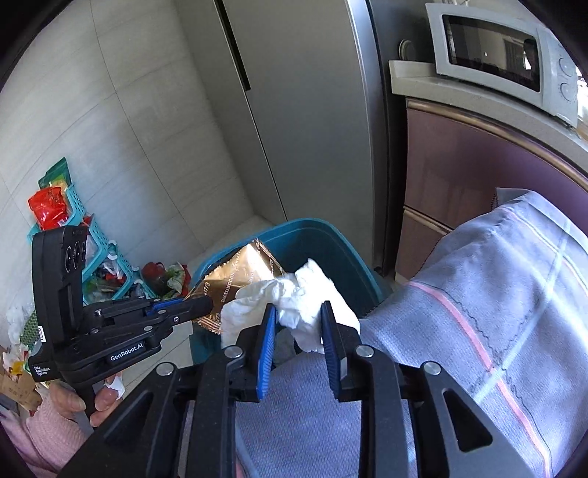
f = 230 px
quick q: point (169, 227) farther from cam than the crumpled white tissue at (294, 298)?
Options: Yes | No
Yes
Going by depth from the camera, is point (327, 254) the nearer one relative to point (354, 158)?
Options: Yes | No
Yes
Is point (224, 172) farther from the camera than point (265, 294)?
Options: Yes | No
Yes
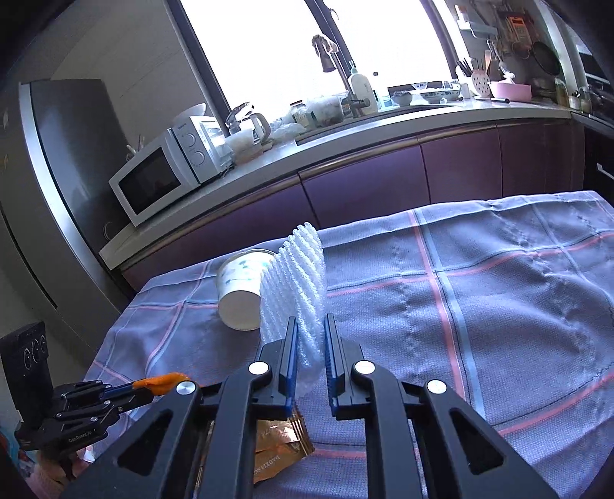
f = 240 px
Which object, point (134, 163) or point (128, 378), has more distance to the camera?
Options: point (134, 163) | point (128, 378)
point (134, 163)
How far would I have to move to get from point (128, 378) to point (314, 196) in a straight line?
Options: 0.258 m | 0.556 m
0.556 m
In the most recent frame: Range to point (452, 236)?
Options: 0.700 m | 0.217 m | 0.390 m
0.217 m
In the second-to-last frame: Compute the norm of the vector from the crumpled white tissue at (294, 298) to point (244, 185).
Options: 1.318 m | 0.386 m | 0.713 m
1.318 m
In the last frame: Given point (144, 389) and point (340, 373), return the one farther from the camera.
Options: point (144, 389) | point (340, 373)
point (144, 389)
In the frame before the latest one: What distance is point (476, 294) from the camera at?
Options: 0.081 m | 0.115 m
0.115 m
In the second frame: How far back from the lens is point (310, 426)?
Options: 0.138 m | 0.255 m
0.138 m
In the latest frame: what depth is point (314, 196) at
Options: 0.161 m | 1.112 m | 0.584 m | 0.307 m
0.584 m
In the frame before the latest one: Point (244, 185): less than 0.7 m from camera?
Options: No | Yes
No
